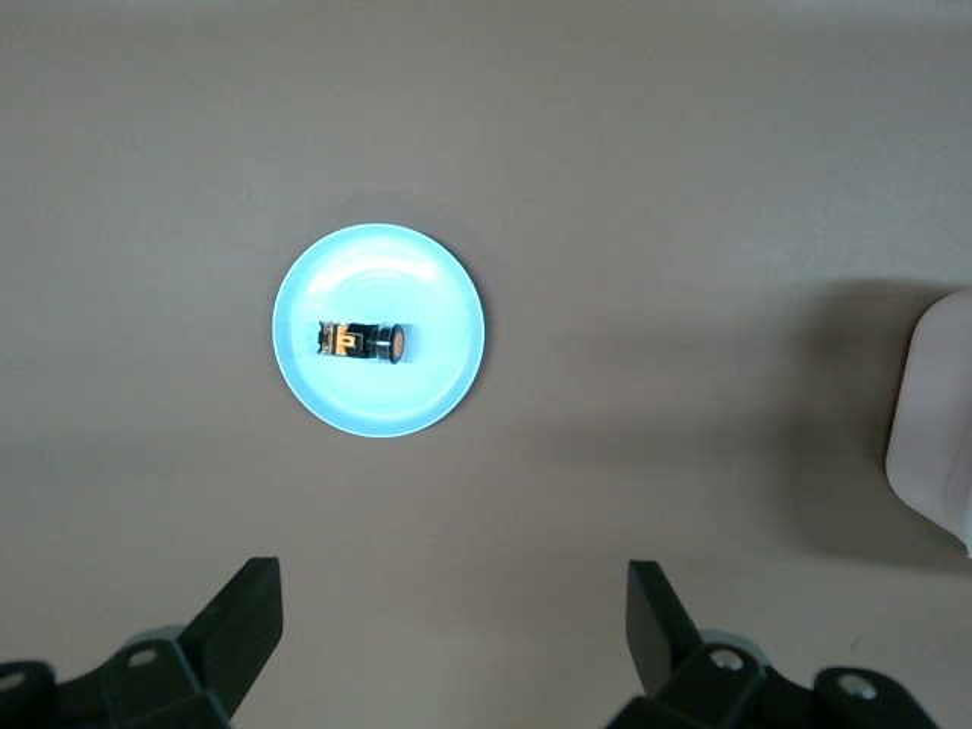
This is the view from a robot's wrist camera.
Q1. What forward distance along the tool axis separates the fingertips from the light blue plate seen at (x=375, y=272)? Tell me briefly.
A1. That'd be 368 millimeters.

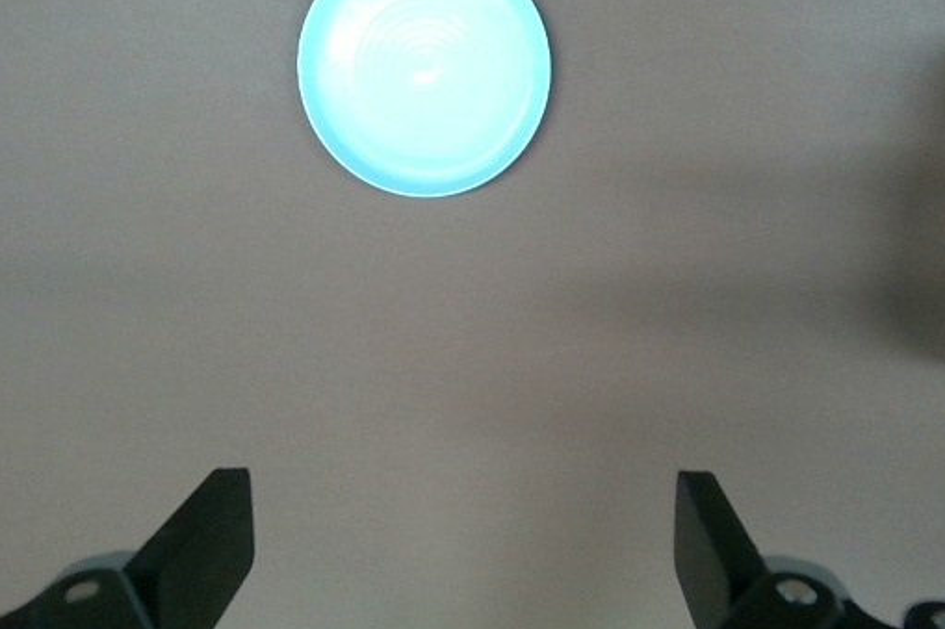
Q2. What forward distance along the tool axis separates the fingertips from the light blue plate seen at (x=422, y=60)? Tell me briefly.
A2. That'd be 390 millimeters.

